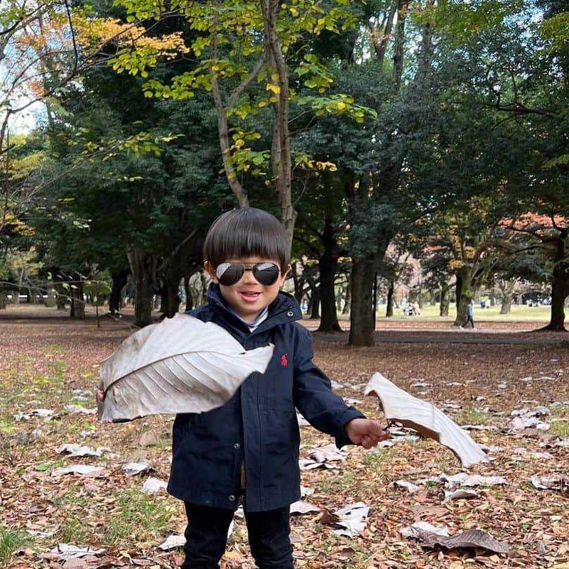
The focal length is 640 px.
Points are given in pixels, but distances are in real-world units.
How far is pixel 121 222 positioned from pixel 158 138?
8.24m

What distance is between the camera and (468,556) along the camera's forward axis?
3.20 m

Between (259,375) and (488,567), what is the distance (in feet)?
5.57

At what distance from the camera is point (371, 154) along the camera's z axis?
14.8 metres

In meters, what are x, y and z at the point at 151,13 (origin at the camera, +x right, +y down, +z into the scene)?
(-1.45, -2.94, 6.98)

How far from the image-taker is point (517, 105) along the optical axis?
47.9ft

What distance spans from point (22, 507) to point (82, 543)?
0.78m

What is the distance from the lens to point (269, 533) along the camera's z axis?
2294 millimetres

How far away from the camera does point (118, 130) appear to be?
47.5 ft

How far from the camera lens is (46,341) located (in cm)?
1884

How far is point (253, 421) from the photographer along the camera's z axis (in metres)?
2.19

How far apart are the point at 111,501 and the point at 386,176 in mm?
13046

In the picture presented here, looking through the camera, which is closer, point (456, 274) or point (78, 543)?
point (78, 543)

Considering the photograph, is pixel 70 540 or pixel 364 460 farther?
pixel 364 460

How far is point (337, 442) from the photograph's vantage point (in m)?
2.18

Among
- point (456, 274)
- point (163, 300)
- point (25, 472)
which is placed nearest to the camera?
point (25, 472)

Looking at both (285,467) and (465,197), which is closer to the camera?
(285,467)

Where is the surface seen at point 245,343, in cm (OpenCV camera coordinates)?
(-14, 21, 227)

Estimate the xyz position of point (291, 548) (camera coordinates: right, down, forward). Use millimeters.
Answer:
(26, 982, 2360)

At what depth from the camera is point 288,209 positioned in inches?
262

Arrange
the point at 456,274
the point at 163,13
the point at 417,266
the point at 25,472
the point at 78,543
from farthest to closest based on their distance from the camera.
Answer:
the point at 417,266, the point at 456,274, the point at 163,13, the point at 25,472, the point at 78,543

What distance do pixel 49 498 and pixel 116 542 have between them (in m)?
0.97

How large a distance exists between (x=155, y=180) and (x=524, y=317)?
40917 mm
